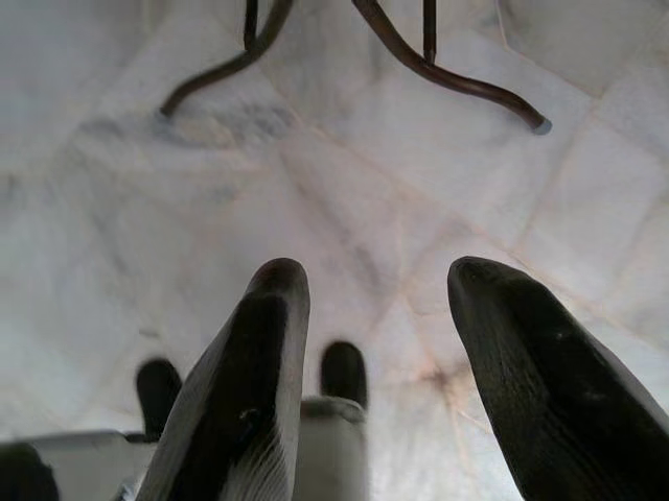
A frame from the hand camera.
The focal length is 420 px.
Estimate how far from the lens the spot at pixel 414,62 is. Answer in centimeters. -> 53.8
Give me the range from the camera to the spot at pixel 614,237. Answer in centimeters. -> 64.4
What distance is the spot at pixel 24,374 from the camera at? Answer in centimeters. -> 69.1
What's the z-distance of the spot at pixel 545,255 from the camera? Answer in centimeters. -> 64.8
